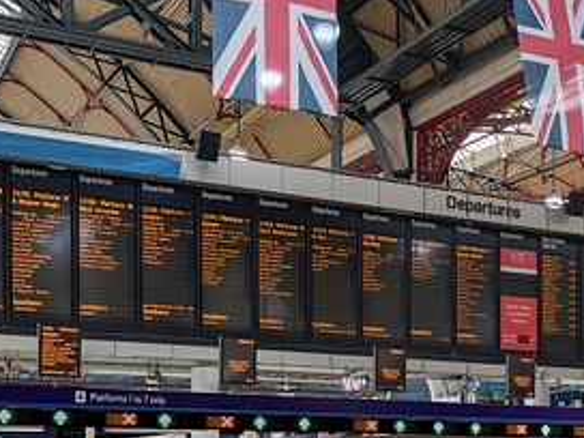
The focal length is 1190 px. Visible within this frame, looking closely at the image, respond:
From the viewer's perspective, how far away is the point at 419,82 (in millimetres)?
23429

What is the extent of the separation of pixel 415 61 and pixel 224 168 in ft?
22.1

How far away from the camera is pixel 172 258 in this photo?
14.9m

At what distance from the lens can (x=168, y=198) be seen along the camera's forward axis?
1496 centimetres

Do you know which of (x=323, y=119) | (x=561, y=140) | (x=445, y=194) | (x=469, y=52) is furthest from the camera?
(x=323, y=119)

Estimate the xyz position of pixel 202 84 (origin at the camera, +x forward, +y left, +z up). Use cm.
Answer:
(3031, 216, 330)

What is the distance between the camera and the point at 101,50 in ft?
63.8

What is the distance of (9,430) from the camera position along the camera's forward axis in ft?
46.8

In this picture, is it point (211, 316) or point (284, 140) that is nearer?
point (211, 316)

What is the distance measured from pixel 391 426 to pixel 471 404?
3.57 feet

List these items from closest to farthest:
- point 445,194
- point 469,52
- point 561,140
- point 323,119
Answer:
point 561,140, point 445,194, point 469,52, point 323,119

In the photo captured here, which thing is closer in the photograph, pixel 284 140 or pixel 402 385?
pixel 402 385

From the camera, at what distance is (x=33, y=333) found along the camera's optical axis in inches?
547

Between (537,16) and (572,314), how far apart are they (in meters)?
5.59

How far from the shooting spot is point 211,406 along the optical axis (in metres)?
14.4

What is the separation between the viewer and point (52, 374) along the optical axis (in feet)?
44.8

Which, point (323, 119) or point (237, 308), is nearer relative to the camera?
point (237, 308)

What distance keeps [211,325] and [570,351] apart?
555 cm

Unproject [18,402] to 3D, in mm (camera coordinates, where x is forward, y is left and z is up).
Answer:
(13616, 3012, -2051)

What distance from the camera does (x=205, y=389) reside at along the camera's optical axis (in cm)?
1592

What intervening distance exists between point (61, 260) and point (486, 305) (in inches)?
234

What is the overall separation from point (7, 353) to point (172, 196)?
8.82ft

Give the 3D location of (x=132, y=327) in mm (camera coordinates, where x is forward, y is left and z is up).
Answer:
(14432, 1876, -1297)
